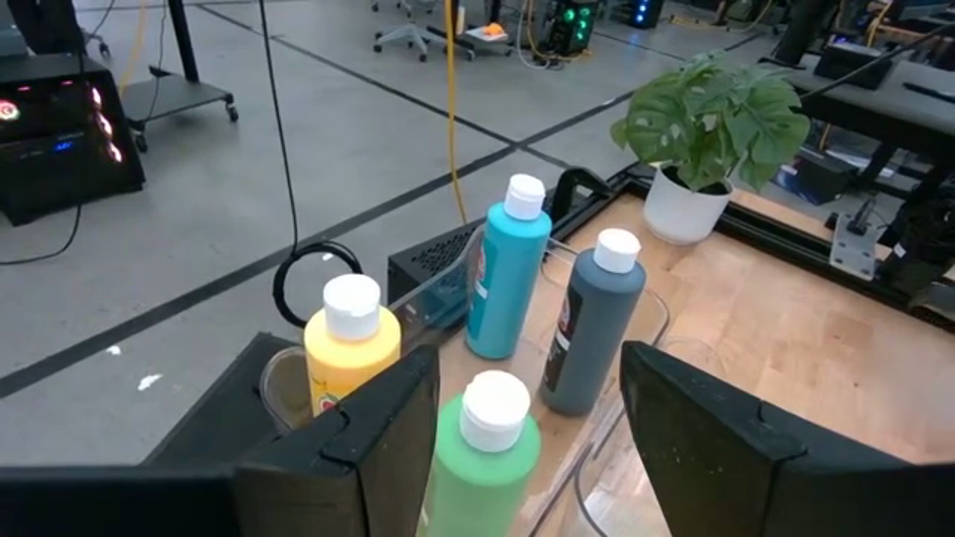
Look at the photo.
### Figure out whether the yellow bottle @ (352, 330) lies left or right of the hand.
Left.

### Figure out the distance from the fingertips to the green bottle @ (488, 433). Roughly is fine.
About 95 mm.

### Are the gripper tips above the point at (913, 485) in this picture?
Yes.

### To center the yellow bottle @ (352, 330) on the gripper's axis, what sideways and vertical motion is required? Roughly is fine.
Left: 72 mm / down: 50 mm.

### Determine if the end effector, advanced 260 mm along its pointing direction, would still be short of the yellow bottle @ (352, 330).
No.

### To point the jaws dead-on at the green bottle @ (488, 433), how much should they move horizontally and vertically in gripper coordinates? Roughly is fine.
Left: 7 mm / down: 71 mm.

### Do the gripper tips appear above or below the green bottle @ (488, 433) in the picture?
Above.

